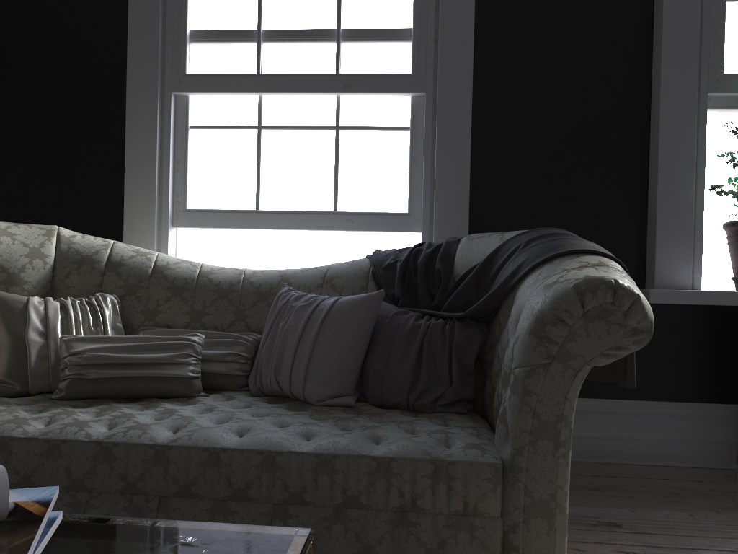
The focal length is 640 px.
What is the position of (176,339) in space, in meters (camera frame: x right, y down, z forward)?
(-0.75, 0.19, 2.51)

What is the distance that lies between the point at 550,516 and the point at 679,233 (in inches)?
78.9

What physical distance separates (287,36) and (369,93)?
54 centimetres

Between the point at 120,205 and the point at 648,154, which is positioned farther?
the point at 120,205

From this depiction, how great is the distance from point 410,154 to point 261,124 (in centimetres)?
83

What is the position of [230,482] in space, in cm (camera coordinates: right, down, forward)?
(-40, 55, 184)

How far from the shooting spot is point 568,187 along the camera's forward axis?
3.37 metres

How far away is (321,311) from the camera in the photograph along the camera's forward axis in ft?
8.08

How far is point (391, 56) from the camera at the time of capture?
336 cm

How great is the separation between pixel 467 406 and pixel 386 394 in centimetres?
30

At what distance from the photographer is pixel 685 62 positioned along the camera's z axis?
318 cm

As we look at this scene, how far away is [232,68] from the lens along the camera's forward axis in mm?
3437

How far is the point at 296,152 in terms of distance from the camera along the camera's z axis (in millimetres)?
3465

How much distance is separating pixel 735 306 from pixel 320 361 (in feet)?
7.50

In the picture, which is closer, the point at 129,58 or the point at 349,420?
the point at 349,420

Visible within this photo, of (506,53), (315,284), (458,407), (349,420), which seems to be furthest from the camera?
(506,53)

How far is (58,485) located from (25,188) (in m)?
2.32

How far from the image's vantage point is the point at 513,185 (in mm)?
3398

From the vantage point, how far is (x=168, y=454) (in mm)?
1873

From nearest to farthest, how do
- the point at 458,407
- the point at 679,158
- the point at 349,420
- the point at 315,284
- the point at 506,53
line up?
the point at 349,420
the point at 458,407
the point at 315,284
the point at 679,158
the point at 506,53

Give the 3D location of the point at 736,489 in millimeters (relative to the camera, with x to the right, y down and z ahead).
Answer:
(1692, 919, 2944)

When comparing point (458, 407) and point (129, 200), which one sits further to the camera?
point (129, 200)

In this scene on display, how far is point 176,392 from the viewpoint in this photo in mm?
2401
